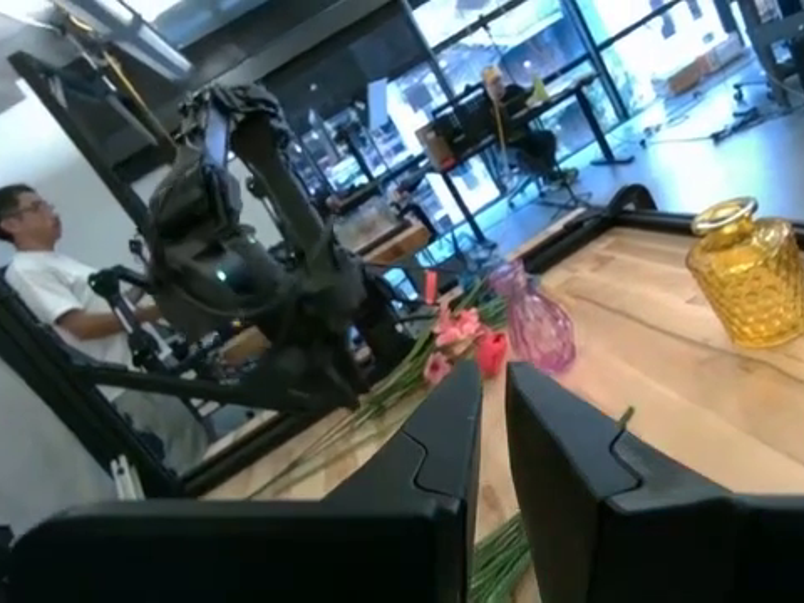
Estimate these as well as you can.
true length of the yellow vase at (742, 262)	10.7 centimeters
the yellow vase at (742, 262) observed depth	36.8 centimeters
